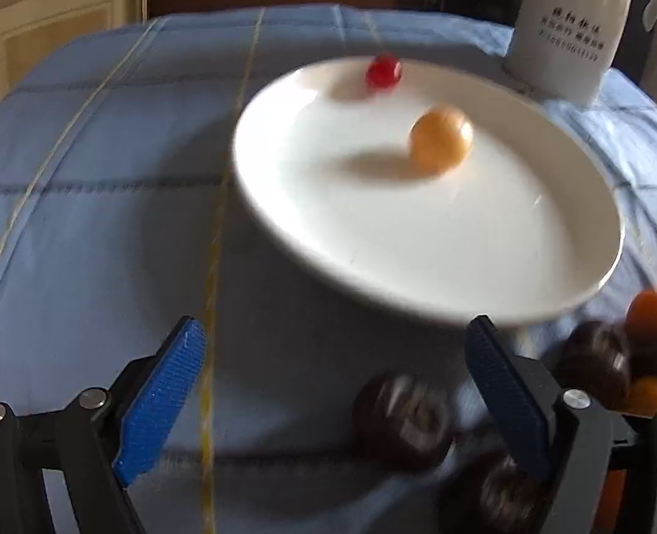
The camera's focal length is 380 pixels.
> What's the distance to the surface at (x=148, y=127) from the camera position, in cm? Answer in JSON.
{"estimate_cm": 26.9}
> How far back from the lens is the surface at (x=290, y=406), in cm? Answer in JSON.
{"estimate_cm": 15.6}
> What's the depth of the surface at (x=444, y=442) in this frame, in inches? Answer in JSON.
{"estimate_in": 5.1}
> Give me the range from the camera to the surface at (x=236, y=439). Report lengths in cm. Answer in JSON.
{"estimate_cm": 14.5}
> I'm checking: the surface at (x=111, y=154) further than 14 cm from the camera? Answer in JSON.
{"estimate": true}
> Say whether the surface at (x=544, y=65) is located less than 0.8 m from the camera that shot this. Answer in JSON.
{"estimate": true}
